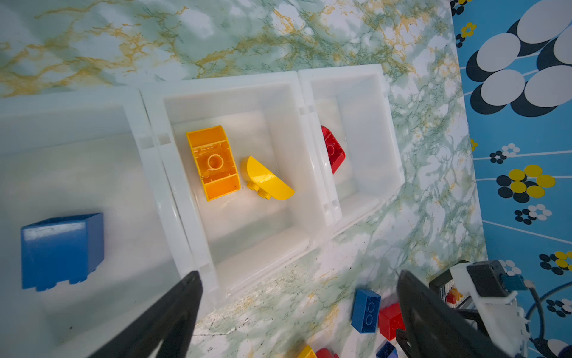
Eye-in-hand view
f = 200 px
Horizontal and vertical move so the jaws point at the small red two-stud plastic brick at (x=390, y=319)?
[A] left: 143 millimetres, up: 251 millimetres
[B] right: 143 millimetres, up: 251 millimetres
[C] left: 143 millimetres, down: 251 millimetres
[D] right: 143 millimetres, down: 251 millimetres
D
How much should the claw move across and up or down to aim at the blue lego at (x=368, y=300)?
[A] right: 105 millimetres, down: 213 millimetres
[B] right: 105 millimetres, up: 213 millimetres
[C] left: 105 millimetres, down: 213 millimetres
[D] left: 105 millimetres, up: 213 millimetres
A
